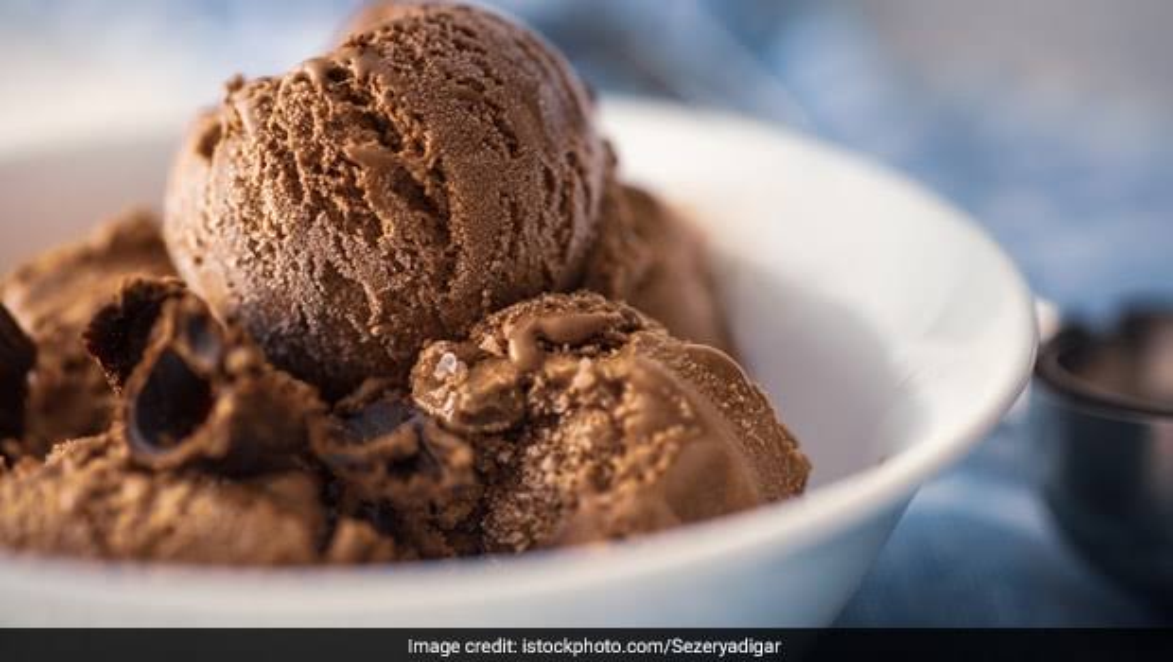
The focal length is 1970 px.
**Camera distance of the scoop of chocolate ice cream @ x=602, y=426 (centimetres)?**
approx. 23.2 centimeters

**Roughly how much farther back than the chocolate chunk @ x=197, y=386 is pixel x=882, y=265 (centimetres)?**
approx. 7.1 centimeters

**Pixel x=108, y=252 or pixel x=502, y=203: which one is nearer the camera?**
pixel x=502, y=203

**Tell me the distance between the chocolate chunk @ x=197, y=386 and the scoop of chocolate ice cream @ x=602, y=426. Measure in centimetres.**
approx. 4.7 centimeters

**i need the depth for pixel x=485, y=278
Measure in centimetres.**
approx. 25.9 centimeters

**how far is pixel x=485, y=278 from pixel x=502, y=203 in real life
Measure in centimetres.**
approx. 1.0 centimeters

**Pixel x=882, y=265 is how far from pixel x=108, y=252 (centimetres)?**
approx. 11.8 centimeters

